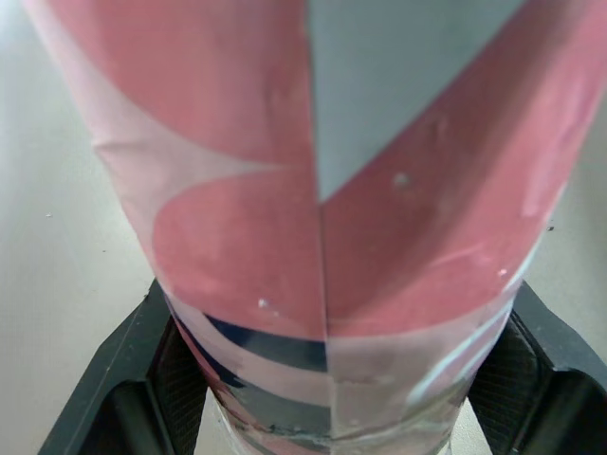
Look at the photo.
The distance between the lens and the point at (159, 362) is 62 mm.
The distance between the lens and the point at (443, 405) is 65 mm.
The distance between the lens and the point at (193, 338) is 62 mm.
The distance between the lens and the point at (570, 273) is 111 mm.
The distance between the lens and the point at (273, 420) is 62 mm.
